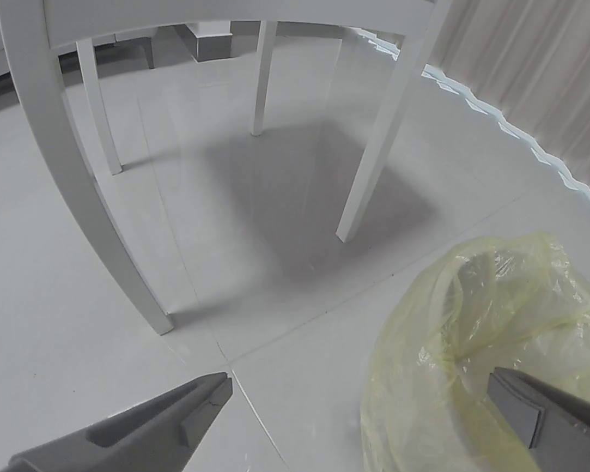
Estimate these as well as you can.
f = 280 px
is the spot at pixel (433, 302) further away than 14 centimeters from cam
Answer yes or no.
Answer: Yes
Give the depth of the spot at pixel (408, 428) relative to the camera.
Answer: 14.2 centimeters
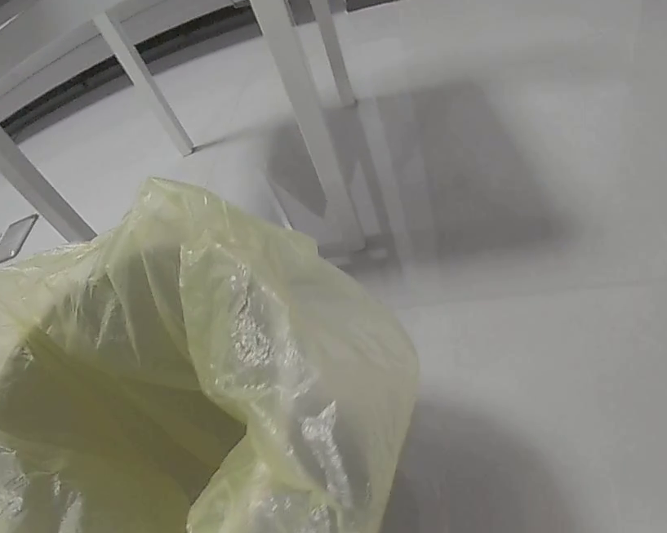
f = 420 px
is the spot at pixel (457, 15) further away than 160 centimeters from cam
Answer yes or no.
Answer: No
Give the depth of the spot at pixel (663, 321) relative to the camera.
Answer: 36.4 centimeters
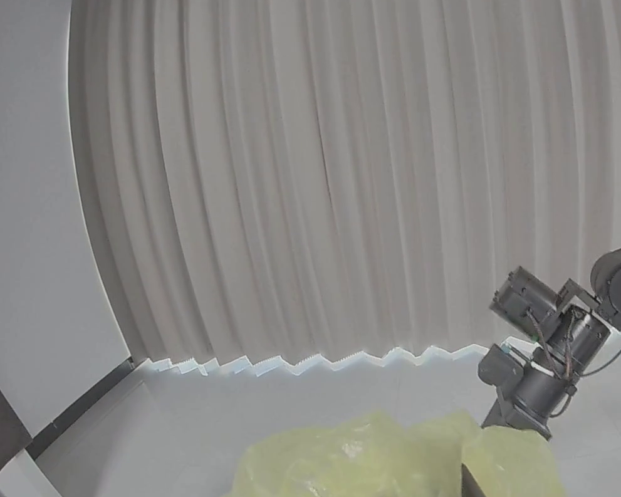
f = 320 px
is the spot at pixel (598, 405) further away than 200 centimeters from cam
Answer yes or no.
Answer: No
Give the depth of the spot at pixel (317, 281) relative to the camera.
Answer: 150.7 centimeters
